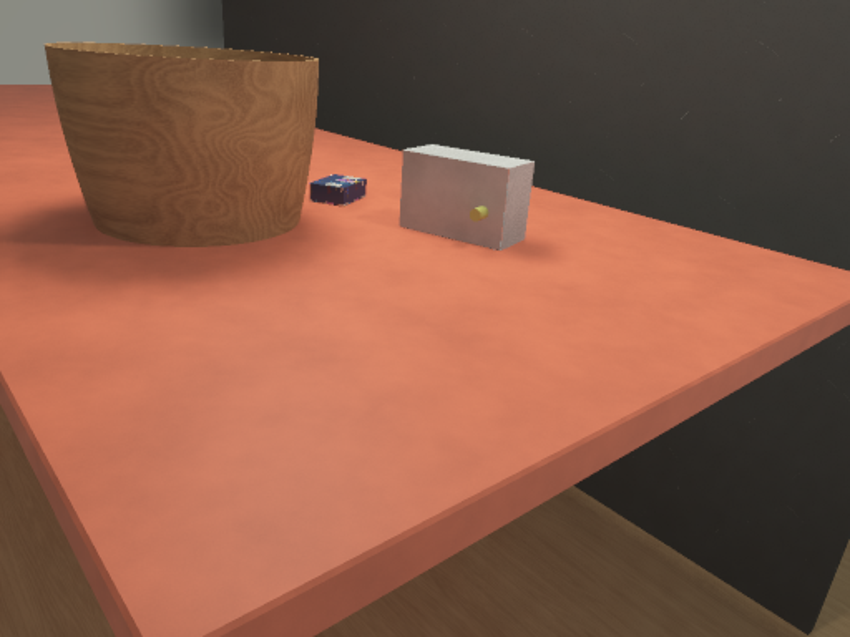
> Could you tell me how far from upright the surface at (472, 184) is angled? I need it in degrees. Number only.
0
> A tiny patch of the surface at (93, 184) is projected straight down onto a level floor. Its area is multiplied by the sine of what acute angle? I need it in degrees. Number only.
10
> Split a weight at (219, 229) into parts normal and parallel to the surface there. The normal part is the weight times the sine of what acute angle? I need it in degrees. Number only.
12
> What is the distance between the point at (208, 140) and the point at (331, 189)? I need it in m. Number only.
0.233
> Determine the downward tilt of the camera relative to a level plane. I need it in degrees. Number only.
23
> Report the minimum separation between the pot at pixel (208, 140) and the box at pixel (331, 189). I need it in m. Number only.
0.034
